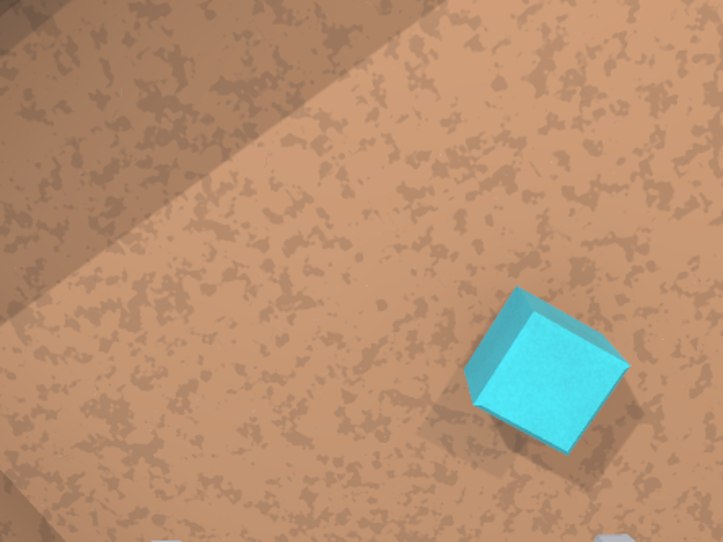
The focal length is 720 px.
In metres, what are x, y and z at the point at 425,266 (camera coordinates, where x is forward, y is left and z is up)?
(0.168, -0.015, 0.001)

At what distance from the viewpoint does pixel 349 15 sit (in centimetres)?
15.7

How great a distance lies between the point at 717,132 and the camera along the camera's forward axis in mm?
159

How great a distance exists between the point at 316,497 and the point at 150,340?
57mm

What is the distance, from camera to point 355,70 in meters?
0.16

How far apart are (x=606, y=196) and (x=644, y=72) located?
1.09 inches

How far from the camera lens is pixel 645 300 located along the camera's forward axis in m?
0.17

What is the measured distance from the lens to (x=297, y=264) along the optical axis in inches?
6.69

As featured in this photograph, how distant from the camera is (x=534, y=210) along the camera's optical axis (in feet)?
0.54

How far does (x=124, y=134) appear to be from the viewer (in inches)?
6.49

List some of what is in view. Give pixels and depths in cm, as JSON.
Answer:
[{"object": "bin", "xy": [324, 243], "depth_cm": 16.8}, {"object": "cube", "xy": [543, 371], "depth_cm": 14.8}]

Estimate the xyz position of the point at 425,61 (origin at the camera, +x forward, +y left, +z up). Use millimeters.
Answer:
(158, -14, 46)

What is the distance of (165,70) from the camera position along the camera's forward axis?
0.16 metres
